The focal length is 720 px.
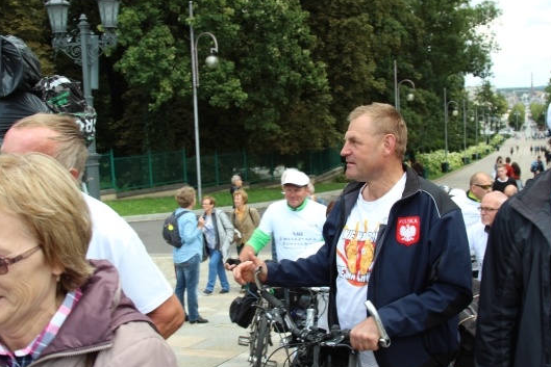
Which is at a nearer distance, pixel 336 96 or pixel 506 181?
pixel 506 181

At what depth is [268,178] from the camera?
122 feet

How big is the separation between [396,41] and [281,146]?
879cm

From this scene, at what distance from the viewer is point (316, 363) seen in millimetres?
3106

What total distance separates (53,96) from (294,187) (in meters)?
3.48

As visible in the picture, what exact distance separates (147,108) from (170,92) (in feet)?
14.1

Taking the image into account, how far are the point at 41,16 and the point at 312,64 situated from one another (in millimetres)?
11685

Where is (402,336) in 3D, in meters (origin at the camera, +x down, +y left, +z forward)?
(0.63, -0.53, 2.97)

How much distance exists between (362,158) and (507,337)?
1031mm

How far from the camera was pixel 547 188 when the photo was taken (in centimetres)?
265

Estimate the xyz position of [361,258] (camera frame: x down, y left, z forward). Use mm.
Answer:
(335, -387, 3207)

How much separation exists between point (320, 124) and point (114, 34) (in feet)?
64.5

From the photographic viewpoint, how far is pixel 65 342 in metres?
1.60

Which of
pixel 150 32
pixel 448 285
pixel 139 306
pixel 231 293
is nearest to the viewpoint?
pixel 139 306

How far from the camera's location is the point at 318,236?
6679mm

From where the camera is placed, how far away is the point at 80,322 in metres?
1.62

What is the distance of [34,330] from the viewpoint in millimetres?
1679

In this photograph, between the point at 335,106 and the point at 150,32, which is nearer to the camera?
the point at 150,32

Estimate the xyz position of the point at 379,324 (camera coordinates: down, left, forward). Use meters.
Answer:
(0.57, -0.42, 2.86)

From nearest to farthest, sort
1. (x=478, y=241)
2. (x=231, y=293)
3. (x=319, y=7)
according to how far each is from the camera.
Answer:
(x=478, y=241), (x=231, y=293), (x=319, y=7)

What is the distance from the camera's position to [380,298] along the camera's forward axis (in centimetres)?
306

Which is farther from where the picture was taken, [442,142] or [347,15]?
[442,142]

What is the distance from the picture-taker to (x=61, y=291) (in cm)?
174
